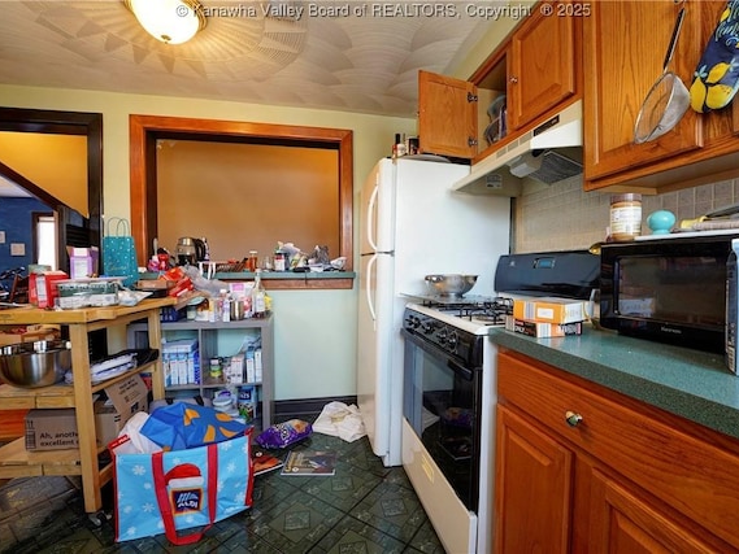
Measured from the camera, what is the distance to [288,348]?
2.56m

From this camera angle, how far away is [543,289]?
1.46m

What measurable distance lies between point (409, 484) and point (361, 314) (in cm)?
104

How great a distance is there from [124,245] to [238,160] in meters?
1.89

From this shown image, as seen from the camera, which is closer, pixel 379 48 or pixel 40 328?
pixel 379 48

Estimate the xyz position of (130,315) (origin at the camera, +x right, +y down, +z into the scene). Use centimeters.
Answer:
(-120, 20, 176)

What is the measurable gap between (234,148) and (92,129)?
1.48 m

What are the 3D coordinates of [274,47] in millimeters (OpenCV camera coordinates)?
(-506, -1242, 1852)

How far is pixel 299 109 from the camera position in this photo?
2523mm

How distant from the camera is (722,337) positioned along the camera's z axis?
0.70m

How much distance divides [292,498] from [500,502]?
3.37 ft

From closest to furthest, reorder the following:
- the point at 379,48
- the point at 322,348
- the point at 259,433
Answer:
1. the point at 379,48
2. the point at 259,433
3. the point at 322,348

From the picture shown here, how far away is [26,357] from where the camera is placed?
1.40m

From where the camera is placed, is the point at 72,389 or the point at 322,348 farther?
the point at 322,348

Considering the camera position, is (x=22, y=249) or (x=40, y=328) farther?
(x=22, y=249)

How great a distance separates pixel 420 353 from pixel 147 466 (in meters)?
1.16

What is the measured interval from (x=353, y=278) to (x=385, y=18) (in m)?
1.57

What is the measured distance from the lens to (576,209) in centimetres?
140

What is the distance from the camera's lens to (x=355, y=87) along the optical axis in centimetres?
222

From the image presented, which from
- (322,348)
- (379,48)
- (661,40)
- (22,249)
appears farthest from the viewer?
(22,249)

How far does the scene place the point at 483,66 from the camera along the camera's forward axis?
1615mm

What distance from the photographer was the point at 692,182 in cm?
95

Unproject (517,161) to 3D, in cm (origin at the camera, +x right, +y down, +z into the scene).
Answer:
(58, -45, 129)
